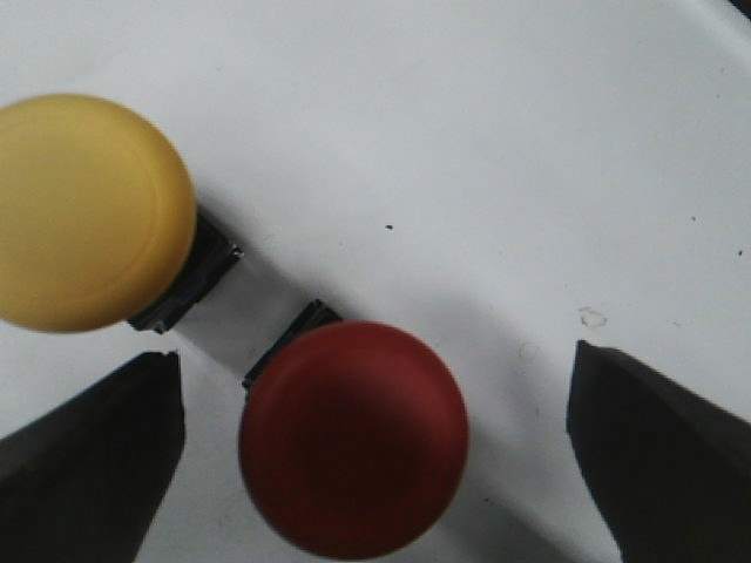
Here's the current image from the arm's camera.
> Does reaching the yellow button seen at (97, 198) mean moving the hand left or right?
left
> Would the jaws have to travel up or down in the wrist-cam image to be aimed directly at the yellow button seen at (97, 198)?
up
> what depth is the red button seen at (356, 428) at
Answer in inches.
around 3.7 inches
